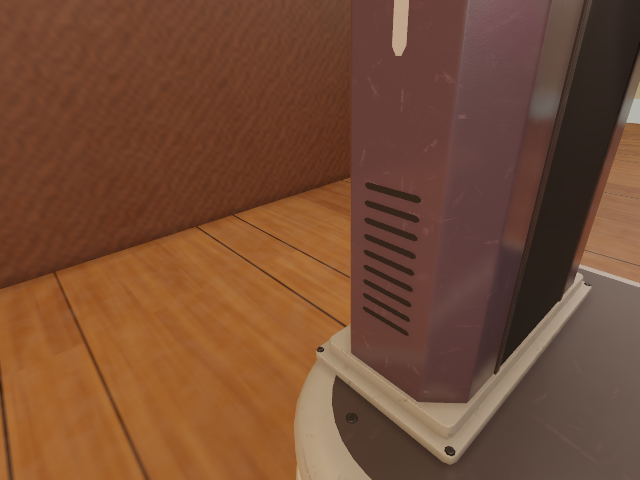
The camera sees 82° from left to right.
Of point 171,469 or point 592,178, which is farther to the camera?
point 171,469

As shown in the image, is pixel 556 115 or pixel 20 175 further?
pixel 20 175

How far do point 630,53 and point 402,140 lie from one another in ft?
0.578

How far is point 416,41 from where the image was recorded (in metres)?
0.161

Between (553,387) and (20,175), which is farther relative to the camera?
(20,175)

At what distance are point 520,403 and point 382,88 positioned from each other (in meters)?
0.234

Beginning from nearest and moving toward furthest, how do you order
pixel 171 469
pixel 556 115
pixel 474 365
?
pixel 556 115 < pixel 474 365 < pixel 171 469

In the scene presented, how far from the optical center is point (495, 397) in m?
0.256

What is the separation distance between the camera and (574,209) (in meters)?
0.263

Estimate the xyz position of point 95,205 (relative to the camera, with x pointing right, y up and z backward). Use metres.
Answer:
(-0.588, 0.090, -0.958)

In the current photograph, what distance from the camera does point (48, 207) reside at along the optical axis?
0.891 m

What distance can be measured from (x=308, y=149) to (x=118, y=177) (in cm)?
65.7

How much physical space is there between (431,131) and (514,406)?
8.15 inches

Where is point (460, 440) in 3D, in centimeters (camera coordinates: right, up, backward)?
(8.8, -12.5, -22.9)

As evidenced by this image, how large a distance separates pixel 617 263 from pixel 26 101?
1.407 metres

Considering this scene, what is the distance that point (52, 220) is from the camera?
2.969 ft

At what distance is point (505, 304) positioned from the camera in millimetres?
225

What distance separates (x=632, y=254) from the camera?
91.2cm

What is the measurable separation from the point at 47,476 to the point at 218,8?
1.085 meters

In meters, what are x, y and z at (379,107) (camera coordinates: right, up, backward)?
(0.030, 0.068, -0.187)

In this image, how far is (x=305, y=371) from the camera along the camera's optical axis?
2.014ft

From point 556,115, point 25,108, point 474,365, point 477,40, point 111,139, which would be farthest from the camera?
point 111,139

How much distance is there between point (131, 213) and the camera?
1024 mm
